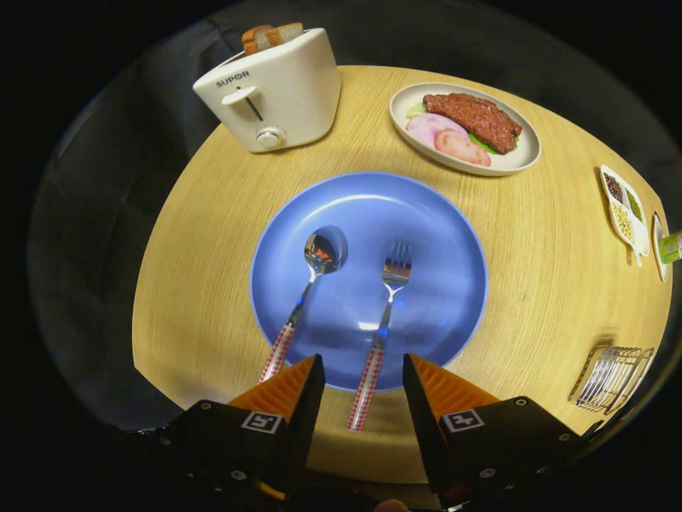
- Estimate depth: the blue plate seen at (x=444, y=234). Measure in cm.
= 19.2
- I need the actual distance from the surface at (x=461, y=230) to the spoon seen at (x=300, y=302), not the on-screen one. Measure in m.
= 0.153
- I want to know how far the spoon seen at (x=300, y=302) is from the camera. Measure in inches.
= 7.3
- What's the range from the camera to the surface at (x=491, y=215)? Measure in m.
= 0.199
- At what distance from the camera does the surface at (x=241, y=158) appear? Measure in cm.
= 27.7
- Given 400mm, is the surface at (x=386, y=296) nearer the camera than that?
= yes
